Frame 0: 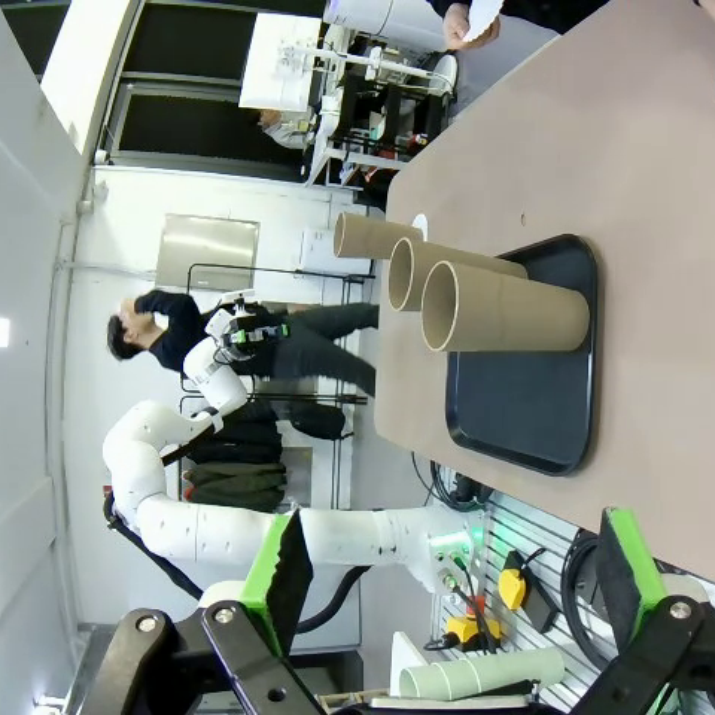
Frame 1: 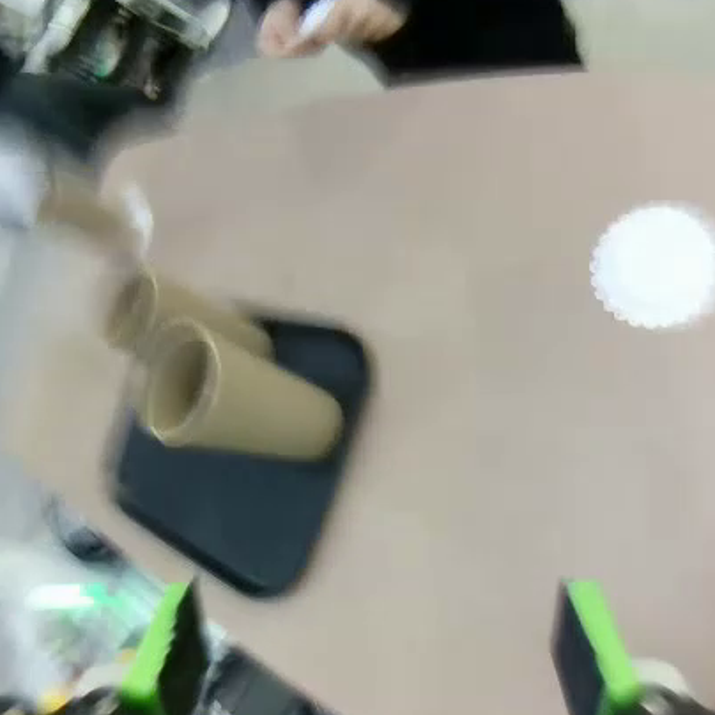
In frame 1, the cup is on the left.
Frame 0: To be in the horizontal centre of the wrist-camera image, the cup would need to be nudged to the left.
